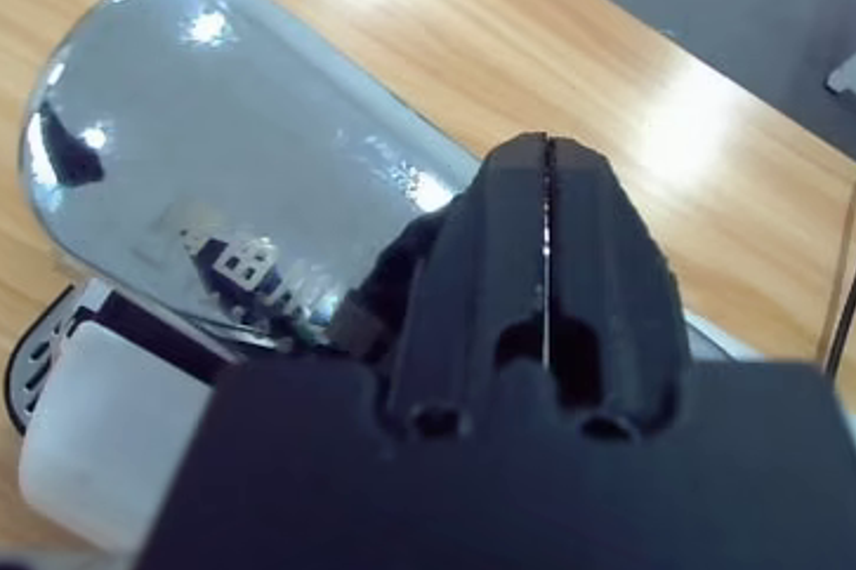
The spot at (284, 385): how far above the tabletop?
Its height is 270 millimeters.

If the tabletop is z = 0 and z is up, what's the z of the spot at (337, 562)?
It's 280 millimeters up.

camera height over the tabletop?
It's 332 millimeters up.

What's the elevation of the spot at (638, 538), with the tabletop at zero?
It's 286 millimeters up.

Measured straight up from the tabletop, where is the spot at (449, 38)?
It's 0 millimeters up.

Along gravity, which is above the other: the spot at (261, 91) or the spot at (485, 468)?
It's the spot at (485, 468).

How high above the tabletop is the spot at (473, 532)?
It's 282 millimeters up.

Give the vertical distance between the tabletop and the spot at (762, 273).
It's 0 millimeters up.

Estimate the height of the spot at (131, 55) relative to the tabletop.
It's 233 millimeters up.

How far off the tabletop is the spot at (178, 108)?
It's 234 millimeters up.

